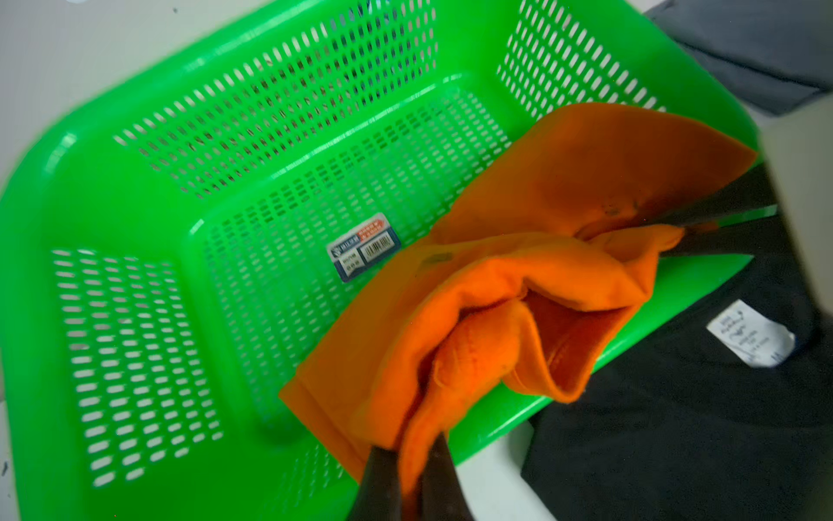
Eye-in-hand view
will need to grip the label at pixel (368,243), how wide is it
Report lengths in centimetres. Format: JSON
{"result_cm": 3.4}
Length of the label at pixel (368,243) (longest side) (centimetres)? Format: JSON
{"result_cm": 5.3}
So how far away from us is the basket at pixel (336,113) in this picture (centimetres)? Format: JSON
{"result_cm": 24.9}
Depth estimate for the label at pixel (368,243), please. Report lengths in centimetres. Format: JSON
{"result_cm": 23.5}
